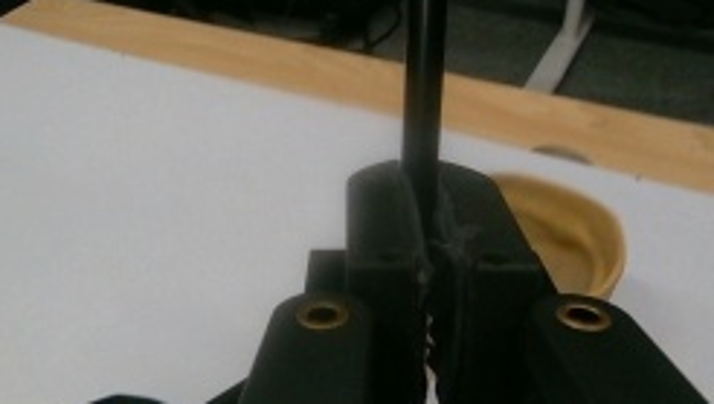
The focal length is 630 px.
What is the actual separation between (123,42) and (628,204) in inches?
17.67

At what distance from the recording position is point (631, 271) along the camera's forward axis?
32.8 cm

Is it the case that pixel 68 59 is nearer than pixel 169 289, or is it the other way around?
pixel 169 289

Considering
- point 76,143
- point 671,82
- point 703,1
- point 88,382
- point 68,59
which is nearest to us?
point 88,382

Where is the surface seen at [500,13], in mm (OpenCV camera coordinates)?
(434, -571, 1897)

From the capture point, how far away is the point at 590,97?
1564 mm

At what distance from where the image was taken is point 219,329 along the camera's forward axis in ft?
1.02

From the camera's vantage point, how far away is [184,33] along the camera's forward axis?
580 millimetres

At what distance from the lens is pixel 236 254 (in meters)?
0.35

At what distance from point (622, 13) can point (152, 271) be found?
186.7 centimetres

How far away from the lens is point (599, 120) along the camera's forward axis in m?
0.46

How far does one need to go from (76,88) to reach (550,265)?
0.37m

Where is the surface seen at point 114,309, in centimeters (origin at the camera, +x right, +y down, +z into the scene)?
(-12.4, 5.5, 32.2)

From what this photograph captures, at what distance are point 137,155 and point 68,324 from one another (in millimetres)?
134

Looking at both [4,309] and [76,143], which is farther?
[76,143]

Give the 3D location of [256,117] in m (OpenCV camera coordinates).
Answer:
(-0.070, -0.059, 0.439)

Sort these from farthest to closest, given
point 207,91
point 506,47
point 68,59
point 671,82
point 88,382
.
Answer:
point 506,47
point 671,82
point 68,59
point 207,91
point 88,382

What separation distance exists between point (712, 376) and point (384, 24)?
170.0 cm

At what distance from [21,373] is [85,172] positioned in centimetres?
14.7

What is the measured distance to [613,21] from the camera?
5.994ft

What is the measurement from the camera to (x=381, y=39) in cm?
181.4

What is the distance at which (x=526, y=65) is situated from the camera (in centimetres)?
167.7

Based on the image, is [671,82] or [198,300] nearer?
[198,300]
